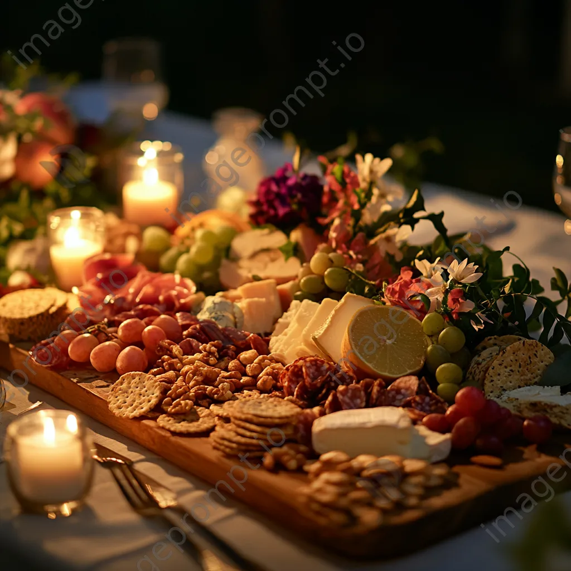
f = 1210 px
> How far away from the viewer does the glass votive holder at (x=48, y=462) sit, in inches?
About 33.6 inches.
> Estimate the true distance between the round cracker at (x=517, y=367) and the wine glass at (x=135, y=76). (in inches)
About 33.9 inches, straight-line.
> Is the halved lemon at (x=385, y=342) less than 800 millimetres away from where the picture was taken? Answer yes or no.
no
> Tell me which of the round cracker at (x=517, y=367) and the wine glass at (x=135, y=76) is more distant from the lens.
That would be the wine glass.
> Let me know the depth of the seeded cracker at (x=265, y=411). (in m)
About 0.926 metres from the camera.
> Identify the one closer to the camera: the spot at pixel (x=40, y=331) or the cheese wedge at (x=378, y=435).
I'd say the cheese wedge at (x=378, y=435).
